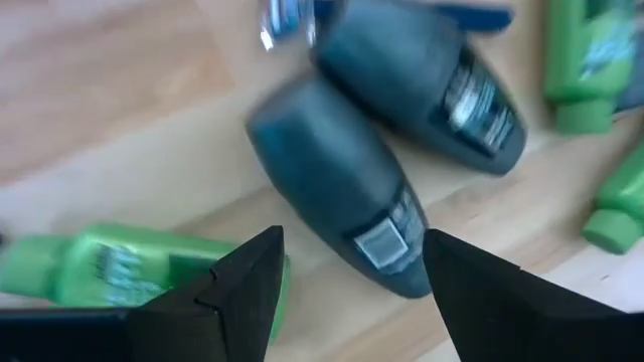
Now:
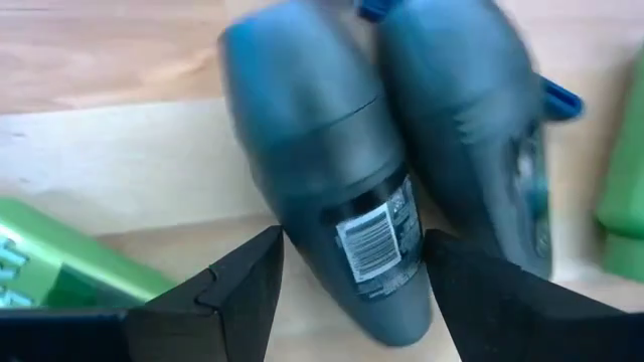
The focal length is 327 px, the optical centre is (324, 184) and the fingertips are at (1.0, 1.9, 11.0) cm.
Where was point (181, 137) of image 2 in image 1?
[203, 136]
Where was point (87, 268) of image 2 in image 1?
[187, 253]
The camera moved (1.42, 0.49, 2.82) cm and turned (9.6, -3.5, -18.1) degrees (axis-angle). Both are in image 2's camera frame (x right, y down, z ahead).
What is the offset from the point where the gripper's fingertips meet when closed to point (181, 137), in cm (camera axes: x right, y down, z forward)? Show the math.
Match in image 1: (203, 136)
Lens distortion: small
With the camera's turn undone = (203, 136) rotated by (-9.6, 3.5, 18.1) degrees = (239, 160)
Shift in x = 239 - 181 = 58 px
Pixels from centre = 239 - 324 = -85 px
Depth = (focal length * move right - pixels from centre * move ahead) / shift = (327 * 1.42 - (-85) * 2.82) / 58 = (464.34 - (-239.7)) / 58 = 704.04 / 58 = 12.1 cm
Right of the camera = (x - centre x) * depth / focal length = (181 - 324) * 12.1 / 327 = -5.3 cm
Down from the camera = (y - centre y) * depth / focal length = (137 - 184) * 12.1 / 327 = -1.7 cm
From the fingertips = (right, down, depth) - fingertips = (-5.3, -1.7, 12.1) - (1.0, 1.9, 11.0) = (-6.3, -3.6, 1.1) cm
Is that point where the fingertips would close? no
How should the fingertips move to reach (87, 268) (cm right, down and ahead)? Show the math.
Match in image 1: (187, 253)
Lens distortion: small
With the camera's turn undone = (187, 253) rotated by (-9.6, 3.5, 18.1) degrees = (182, 265)
Shift in x = 182 - 87 = 95 px
Pixels from centre = 182 - 324 = -142 px
Depth = (focal length * move right - pixels from centre * move ahead) / shift = (327 * 1.42 - (-142) * 2.82) / 95 = (464.34 - (-400.44)) / 95 = 864.78 / 95 = 9.1 cm
Right of the camera = (x - centre x) * depth / focal length = (87 - 324) * 9.1 / 327 = -6.6 cm
Down from the camera = (y - centre y) * depth / focal length = (268 - 184) * 9.1 / 327 = 2.3 cm
From the fingertips = (right, down, depth) - fingertips = (-6.6, 2.3, 9.1) - (1.0, 1.9, 11.0) = (-7.6, 0.4, -1.9) cm
Is that point where the fingertips would close? no
